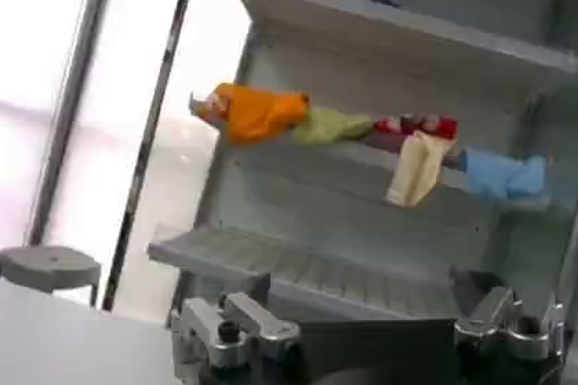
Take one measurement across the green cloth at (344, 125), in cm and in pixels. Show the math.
Actual size ≈ 17.1 cm
Edges: (298, 125), (371, 125)
Size in the image = 371 - 298 = 73 px
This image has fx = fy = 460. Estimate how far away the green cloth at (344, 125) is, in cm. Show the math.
Distance from the camera = focal length * actual size / size in the image = 460 * 17.1 / 73 = 107.8 cm
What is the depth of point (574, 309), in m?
0.950
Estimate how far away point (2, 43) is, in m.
1.743
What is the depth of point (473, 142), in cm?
142.3
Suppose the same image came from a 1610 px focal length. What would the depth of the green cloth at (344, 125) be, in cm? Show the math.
Distance from the camera = focal length * actual size / size in the image = 1610 * 17.1 / 73 = 377.1 cm
